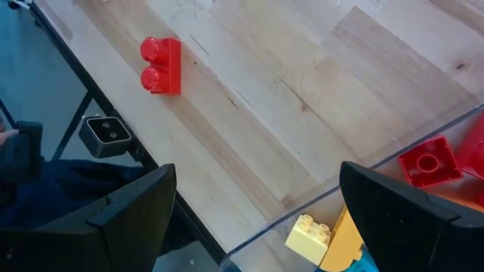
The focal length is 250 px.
If we want the gripper closer to the yellow brick @ (308, 233), do we nudge it right or left?
A) left B) right
B) right

To line the gripper up with the red brick @ (427, 160) along the image's horizontal axis, should it move left or right?
A) left B) right
B) right

In the photo, compared with the red brick @ (427, 160), is the yellow brick @ (308, 233) down or up?
A) down B) up
A) down

With a forward move of 10 centimetres, do the fingertips end up short of where they'd be level with the red brick @ (427, 160)?
A) Yes B) No
B) No

